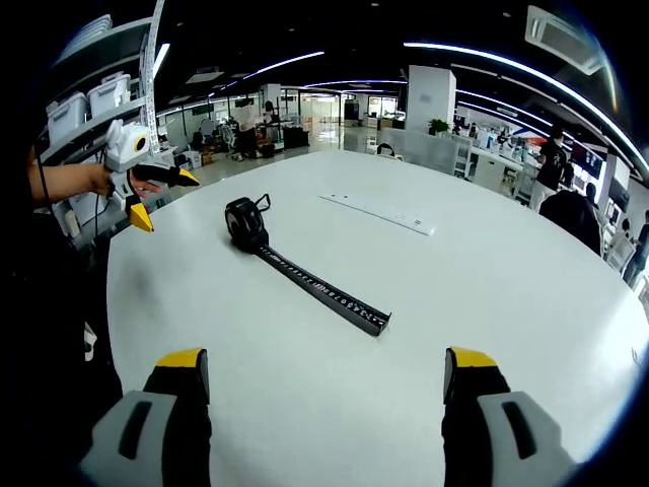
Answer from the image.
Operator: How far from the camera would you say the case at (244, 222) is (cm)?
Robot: 33.3 cm.
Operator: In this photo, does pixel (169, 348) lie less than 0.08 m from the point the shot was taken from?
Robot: No.
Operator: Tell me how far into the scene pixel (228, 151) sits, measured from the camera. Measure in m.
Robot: 4.510 m.
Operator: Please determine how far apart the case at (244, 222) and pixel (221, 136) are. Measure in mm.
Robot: 5769 mm.
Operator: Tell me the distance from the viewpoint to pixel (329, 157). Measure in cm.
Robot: 94.7 cm.
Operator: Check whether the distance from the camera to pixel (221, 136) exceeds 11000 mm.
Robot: No.
